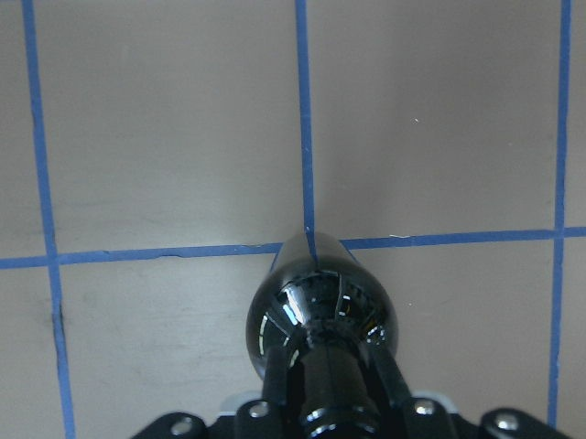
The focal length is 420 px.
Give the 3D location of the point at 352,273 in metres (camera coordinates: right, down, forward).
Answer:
(0.027, 0.027, 0.206)

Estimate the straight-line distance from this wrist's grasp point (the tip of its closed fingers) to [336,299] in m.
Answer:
0.039

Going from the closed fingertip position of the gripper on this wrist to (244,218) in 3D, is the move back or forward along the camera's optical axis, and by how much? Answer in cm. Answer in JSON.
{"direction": "forward", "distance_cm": 23.6}

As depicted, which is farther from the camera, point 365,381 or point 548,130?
point 548,130

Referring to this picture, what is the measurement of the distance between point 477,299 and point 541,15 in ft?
0.890

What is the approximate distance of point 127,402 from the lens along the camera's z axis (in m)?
0.412

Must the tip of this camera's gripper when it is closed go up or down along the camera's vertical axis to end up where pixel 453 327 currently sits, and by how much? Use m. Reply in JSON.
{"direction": "down", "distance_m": 0.048}

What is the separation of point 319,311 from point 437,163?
0.848 feet

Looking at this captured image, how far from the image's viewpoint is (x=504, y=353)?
0.419m

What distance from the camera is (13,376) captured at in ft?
1.329

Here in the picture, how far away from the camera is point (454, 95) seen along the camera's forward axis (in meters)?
0.391

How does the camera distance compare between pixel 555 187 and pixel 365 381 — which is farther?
pixel 555 187

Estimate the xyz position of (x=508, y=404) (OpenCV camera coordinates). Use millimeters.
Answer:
(213, 187, 425)

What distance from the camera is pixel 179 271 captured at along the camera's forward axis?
39.9cm

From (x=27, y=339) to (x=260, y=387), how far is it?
8.95 inches

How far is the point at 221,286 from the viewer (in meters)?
0.402

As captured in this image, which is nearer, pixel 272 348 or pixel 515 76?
pixel 272 348

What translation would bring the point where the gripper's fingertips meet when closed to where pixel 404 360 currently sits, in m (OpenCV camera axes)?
(0.094, 0.081, 0.256)

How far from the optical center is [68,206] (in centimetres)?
39.0

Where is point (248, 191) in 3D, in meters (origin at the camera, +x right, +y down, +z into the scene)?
(-0.045, -0.025, 0.394)

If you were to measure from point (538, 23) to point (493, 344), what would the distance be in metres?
0.307

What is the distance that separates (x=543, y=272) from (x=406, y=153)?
0.179 metres

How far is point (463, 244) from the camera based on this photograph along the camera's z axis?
0.406 m

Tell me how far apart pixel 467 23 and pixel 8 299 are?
1.629 ft

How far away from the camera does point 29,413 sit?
16.12 inches
